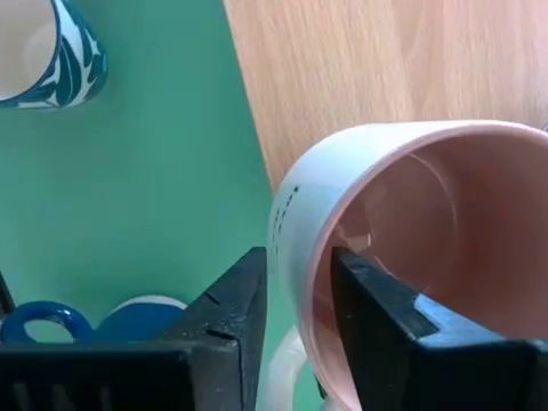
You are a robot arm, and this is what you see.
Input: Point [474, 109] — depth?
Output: 18.1 centimetres
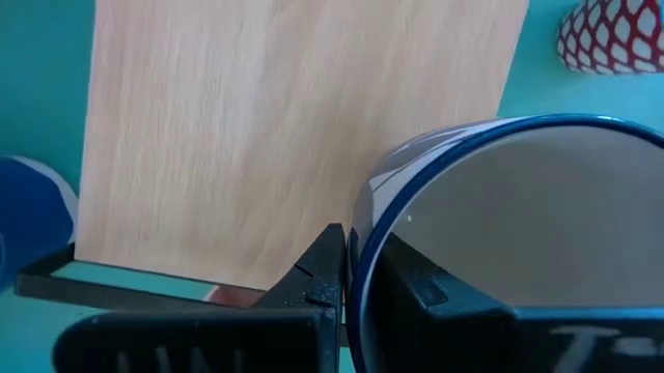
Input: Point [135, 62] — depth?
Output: 15.0 centimetres
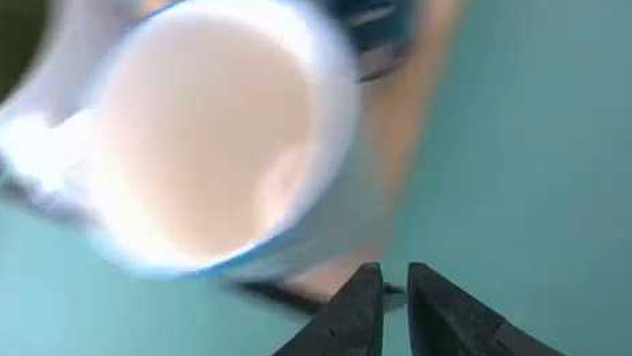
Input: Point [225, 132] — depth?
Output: 15.8 centimetres
